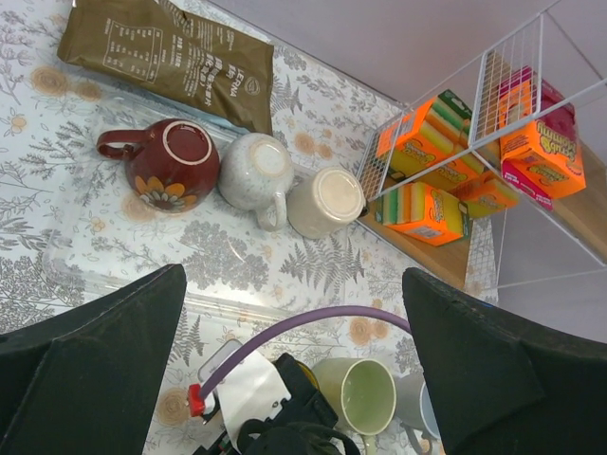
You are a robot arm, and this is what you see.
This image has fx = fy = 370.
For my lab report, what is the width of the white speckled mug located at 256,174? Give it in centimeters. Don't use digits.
nine centimetres
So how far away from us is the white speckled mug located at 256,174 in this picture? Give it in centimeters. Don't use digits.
forty-five centimetres
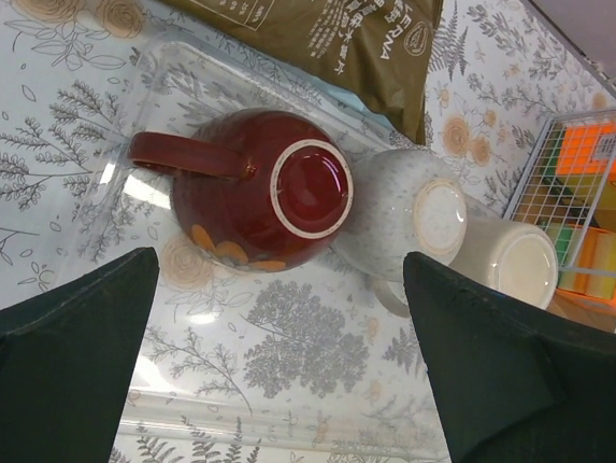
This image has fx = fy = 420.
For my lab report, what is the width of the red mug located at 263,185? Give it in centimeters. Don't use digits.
eleven centimetres
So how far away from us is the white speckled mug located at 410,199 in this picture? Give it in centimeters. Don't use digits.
twenty-seven centimetres
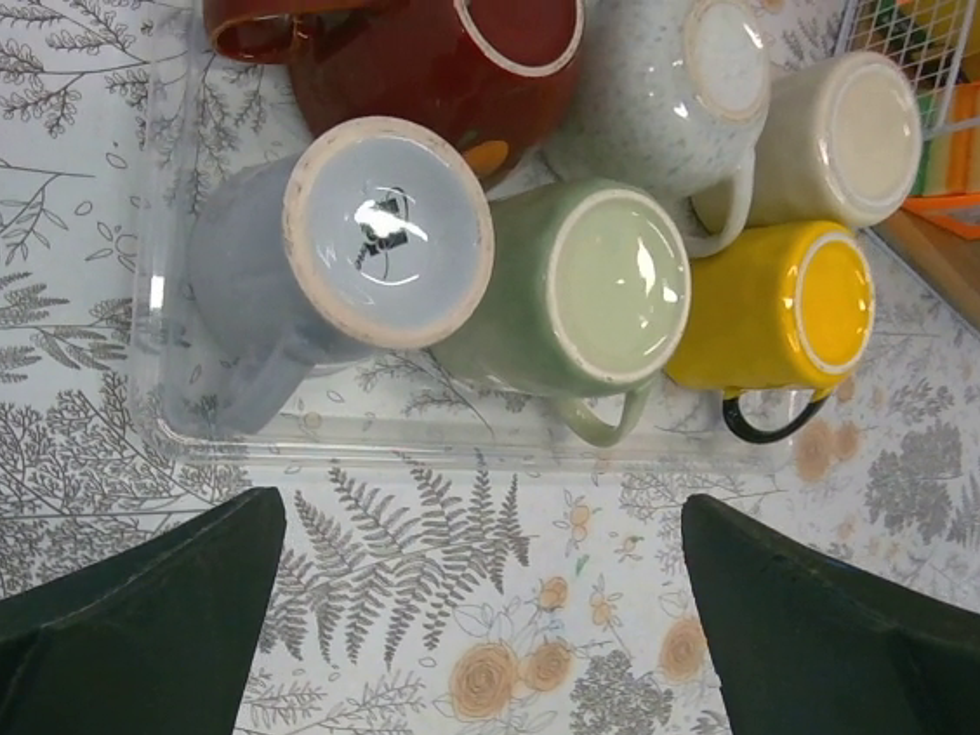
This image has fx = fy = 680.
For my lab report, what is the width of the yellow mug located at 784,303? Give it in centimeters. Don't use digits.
ten centimetres
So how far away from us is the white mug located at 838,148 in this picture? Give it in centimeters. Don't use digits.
thirty-two centimetres
